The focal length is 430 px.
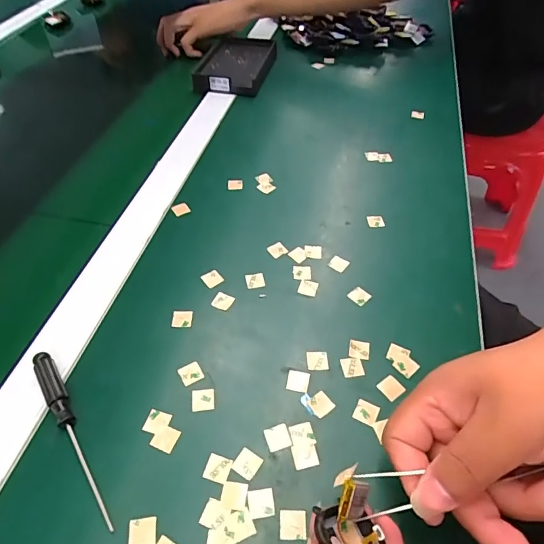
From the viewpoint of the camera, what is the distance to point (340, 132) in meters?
0.541

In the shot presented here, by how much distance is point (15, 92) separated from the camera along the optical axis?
154.2 cm

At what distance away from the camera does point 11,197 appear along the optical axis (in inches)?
77.51

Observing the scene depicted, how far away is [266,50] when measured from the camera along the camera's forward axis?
645 mm

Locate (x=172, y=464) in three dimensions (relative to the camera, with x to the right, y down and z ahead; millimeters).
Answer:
(-64, 123, 276)

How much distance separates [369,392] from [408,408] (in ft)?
0.207

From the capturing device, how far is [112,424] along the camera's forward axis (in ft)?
0.950

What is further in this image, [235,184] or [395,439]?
[235,184]

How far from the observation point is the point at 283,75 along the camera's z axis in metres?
0.652

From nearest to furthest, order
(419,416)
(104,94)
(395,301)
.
1. (419,416)
2. (395,301)
3. (104,94)

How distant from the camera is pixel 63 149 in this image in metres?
1.830

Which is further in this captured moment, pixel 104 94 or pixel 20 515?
pixel 104 94

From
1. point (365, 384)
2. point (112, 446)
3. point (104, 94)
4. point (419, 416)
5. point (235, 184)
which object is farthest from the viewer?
point (104, 94)

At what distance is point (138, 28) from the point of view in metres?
1.332

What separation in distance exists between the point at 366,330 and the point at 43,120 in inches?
70.37

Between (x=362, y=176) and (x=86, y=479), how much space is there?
0.381m

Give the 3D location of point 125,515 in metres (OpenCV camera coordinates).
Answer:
(-0.087, 0.144, 0.256)

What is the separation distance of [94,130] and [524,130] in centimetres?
152.6

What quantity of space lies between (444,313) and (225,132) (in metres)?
0.335

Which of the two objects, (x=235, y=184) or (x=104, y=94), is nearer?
(x=235, y=184)

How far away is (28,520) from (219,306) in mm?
185

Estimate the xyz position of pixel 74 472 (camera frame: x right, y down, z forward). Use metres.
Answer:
(-0.123, 0.125, 0.268)

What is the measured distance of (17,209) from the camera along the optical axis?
6.615 feet
